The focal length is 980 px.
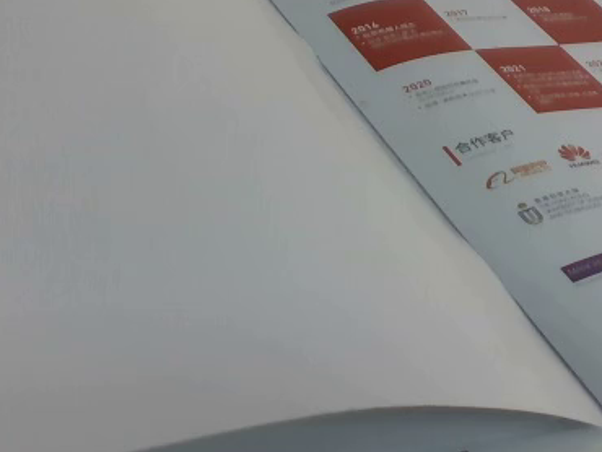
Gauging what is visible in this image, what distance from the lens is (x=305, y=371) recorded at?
0.850ft

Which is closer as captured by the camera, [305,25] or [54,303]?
[54,303]

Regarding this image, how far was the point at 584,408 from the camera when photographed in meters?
0.294

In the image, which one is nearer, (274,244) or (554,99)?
(274,244)

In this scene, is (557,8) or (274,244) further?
(557,8)

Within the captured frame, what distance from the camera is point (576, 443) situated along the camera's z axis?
29.1 centimetres

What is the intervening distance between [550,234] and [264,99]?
0.113 metres

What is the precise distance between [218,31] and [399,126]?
8.0cm

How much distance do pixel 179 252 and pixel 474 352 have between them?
0.301 ft

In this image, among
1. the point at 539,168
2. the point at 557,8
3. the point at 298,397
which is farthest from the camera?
the point at 557,8

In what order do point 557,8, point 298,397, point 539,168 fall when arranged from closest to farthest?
1. point 298,397
2. point 539,168
3. point 557,8

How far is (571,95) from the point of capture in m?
0.397

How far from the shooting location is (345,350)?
26.7cm

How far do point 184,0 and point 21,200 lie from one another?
0.131 m

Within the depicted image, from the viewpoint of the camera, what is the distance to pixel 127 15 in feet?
1.262

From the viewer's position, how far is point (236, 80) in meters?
0.363

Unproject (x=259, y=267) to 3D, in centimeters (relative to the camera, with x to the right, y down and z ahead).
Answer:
(-1.2, 1.2, 28.7)

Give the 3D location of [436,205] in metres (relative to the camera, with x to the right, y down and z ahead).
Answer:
(0.049, -0.007, 0.354)

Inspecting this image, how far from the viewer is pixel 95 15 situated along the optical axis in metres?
0.383

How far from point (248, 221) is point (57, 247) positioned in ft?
0.183

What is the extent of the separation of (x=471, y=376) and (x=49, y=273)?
12.4 cm

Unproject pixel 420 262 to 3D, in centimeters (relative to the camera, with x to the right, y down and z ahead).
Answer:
(3.9, 1.2, 31.8)

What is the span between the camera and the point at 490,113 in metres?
0.382
